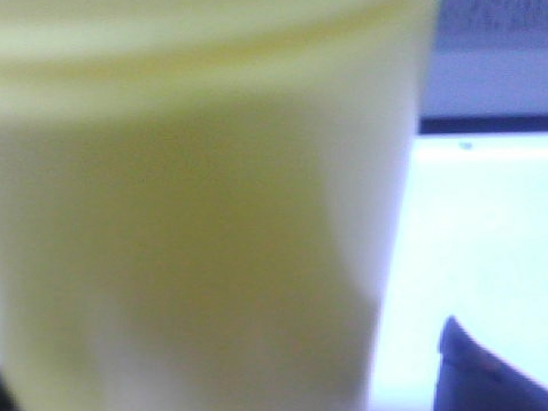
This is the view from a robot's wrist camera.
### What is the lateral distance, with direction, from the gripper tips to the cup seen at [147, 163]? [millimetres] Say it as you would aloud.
Twenty-five millimetres left.

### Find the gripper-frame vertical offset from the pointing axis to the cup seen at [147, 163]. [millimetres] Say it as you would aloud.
Thirty-six millimetres up.

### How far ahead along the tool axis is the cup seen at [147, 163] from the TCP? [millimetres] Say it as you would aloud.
Forty-one millimetres.

